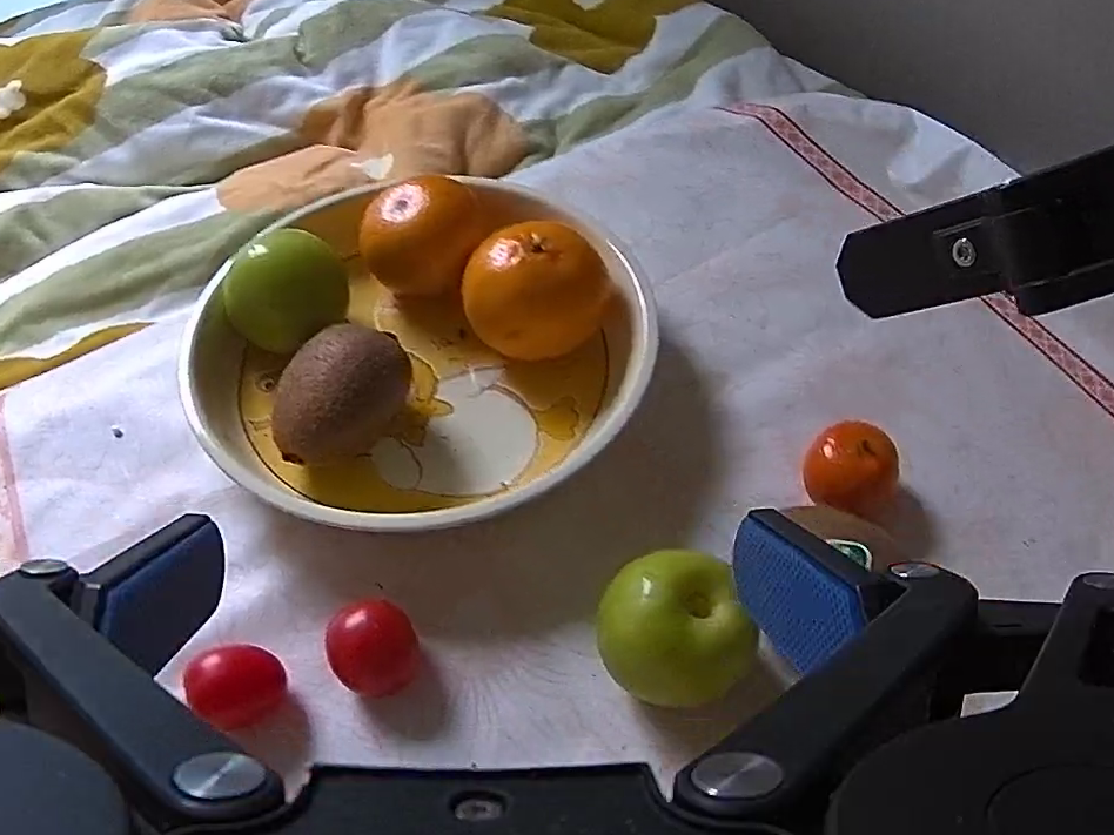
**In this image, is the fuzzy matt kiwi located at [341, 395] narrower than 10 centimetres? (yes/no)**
Yes

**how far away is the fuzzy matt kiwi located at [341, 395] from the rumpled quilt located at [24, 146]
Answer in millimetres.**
723 millimetres

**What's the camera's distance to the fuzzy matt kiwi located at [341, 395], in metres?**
0.323 metres

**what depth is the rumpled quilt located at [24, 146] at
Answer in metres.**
0.848 metres

